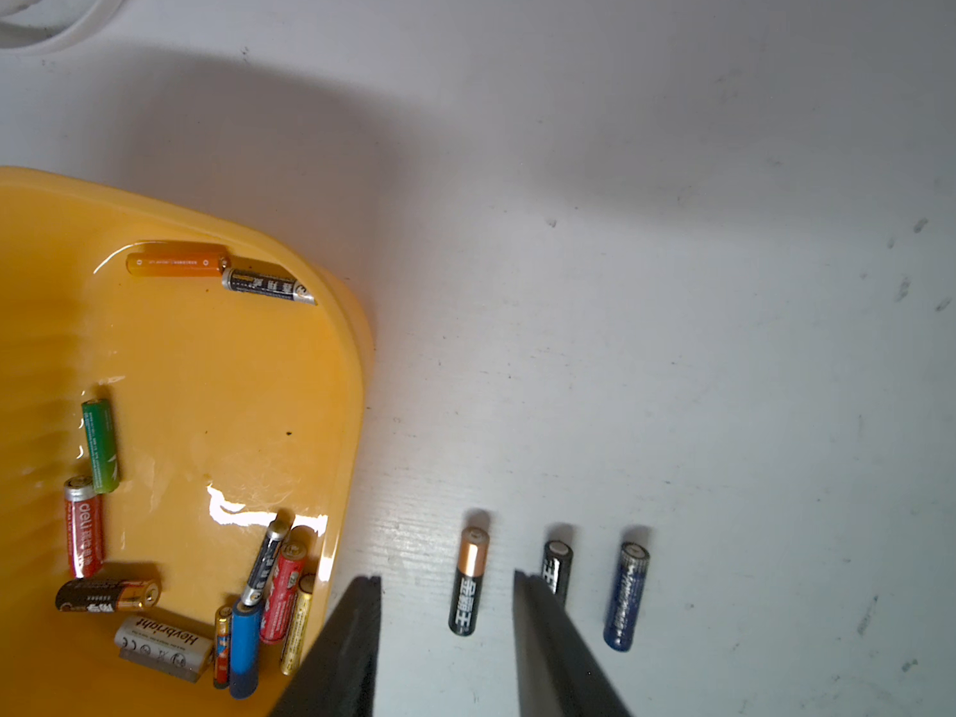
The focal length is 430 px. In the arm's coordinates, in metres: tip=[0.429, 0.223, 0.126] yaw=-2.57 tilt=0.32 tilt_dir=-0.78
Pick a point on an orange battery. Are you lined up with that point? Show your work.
Orange battery: at (186, 263)
Spot straight below the gripper: (458, 427)
Gap right in the image ≈ -0.121 m
Gap up in the image ≈ 0.071 m
Image right, in the arm's axes = (cos(yaw), sin(yaw)) = (cos(-2.57), sin(-2.57)) = (-0.841, -0.541)
Image up, in the arm's axes = (-sin(yaw), cos(yaw)) = (0.541, -0.841)
Move = gap right × image right + gap up × image up = -0.121 × (-0.841, -0.541) + 0.071 × (0.541, -0.841) = (0.140, 0.006) m
New position = tip + move = (0.429, 0.223) + (0.140, 0.006) = (0.569, 0.229) m
Distance to move = √(0.140² + 0.006²) = 0.140 m
Lined up (within 0.02 m)? 0.140 ≥ 0.02, so no
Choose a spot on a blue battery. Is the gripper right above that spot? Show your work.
Blue battery: at (635, 559)
Spot straight below the gripper: (458, 427)
Gap right in the image ≈ 0.084 m
Gap up in the image ≈ -0.053 m
Image right, in the arm's axes = (cos(yaw), sin(yaw)) = (cos(-2.57), sin(-2.57)) = (-0.841, -0.541)
Image up, in the arm's axes = (-sin(yaw), cos(yaw)) = (0.541, -0.841)
Move = gap right × image right + gap up × image up = 0.084 × (-0.841, -0.541) + (-0.053) × (0.541, -0.841) = (-0.099, -0.001) m
New position = tip + move = (0.429, 0.223) + (-0.099, -0.001) = (0.330, 0.222) m
Distance to move = √((-0.099)² + (-0.001)²) = 0.099 m
Lined up (within 0.02 m)? 0.099 ≥ 0.02, so no
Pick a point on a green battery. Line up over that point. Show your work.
Green battery: at (97, 410)
Spot straight below the gripper: (458, 427)
Gap right in the image ≈ -0.172 m
Gap up in the image ≈ 0.006 m
Image right, in the arm's axes = (cos(yaw), sin(yaw)) = (cos(-2.57), sin(-2.57)) = (-0.841, -0.541)
Image up, in the arm's axes = (-sin(yaw), cos(yaw)) = (0.541, -0.841)
Move = gap right × image right + gap up × image up = -0.172 × (-0.841, -0.541) + 0.006 × (0.541, -0.841) = (0.148, 0.088) m
New position = tip + move = (0.429, 0.223) + (0.148, 0.088) = (0.577, 0.311) m
Distance to move = √(0.148² + 0.088²) = 0.172 m
Lined up already (within 0.02 m)? 0.172 ≥ 0.02, so no
